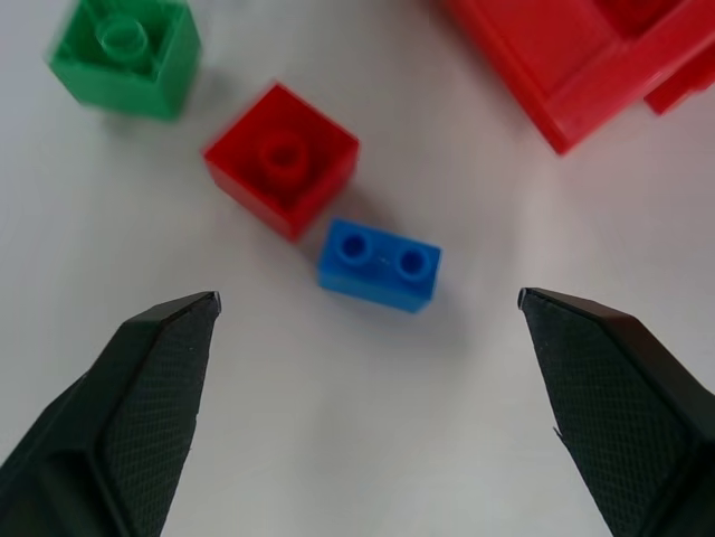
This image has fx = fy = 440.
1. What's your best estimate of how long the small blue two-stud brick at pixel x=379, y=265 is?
3.3 centimeters
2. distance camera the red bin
12.4 centimeters
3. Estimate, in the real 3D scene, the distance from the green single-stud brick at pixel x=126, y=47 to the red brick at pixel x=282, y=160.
5.9 centimeters
